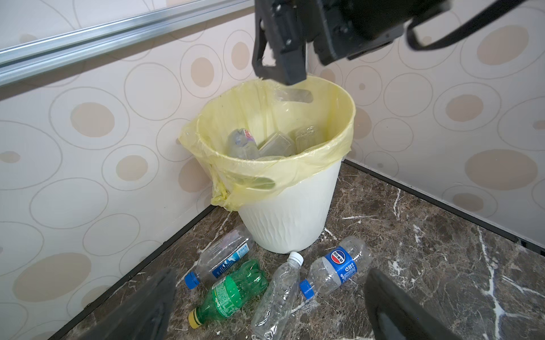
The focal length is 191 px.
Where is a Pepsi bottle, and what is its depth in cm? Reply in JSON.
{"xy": [339, 268], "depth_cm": 36.9}
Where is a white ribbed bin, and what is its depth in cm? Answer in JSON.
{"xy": [288, 217], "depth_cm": 33.3}
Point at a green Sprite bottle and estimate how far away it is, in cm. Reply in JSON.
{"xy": [233, 289], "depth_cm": 36.2}
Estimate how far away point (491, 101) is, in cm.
38.0
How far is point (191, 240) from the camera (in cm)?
51.2
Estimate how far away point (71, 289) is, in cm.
41.8
